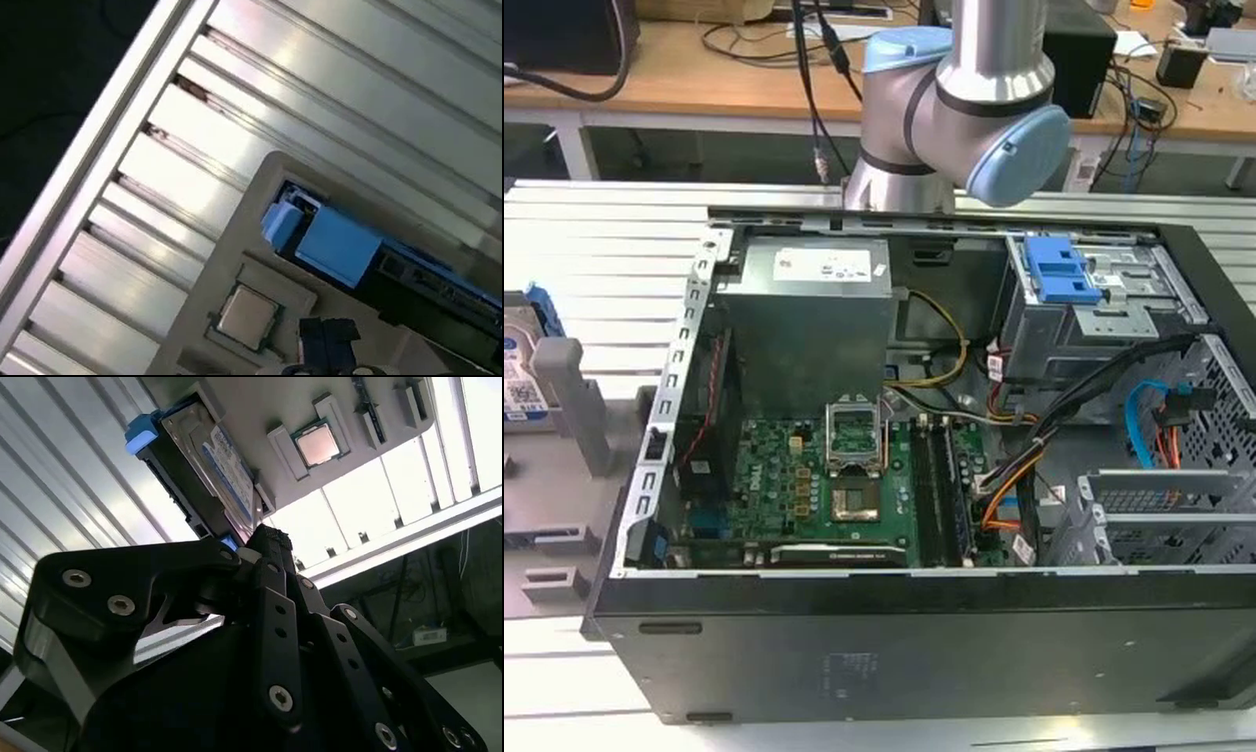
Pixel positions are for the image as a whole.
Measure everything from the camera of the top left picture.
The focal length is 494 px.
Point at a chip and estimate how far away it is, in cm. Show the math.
Pixel: (246, 316)
Edge pixels: (225, 305), (270, 330)
Size in pixels = √((270 - 225)² + (330 - 305)²) = 51 px
True size ≈ 3.4 cm
Depth = focal length × true size / size in pixels = 494 × 3.4 / 51 = 32.9 cm
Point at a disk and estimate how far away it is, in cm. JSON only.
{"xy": [334, 244], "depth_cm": 18.3}
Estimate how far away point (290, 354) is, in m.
0.33
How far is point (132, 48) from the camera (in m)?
0.34
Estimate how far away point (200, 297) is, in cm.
33.1
